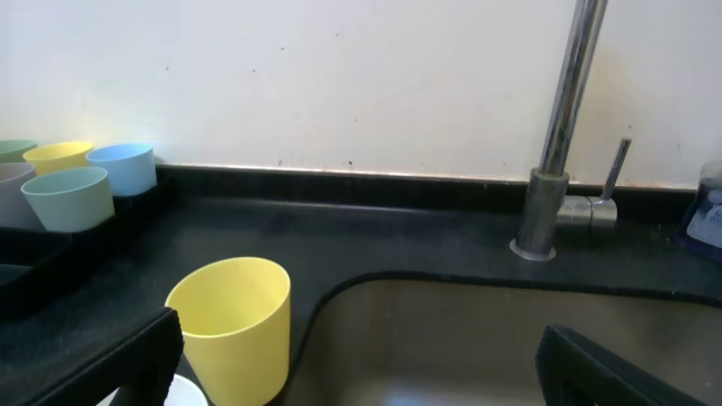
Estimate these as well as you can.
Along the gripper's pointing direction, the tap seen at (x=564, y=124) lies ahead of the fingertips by 11.3 in.
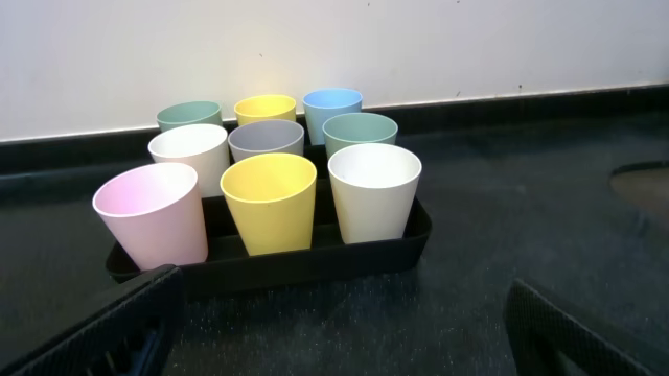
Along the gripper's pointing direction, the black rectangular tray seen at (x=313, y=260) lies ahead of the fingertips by 5.5 in.
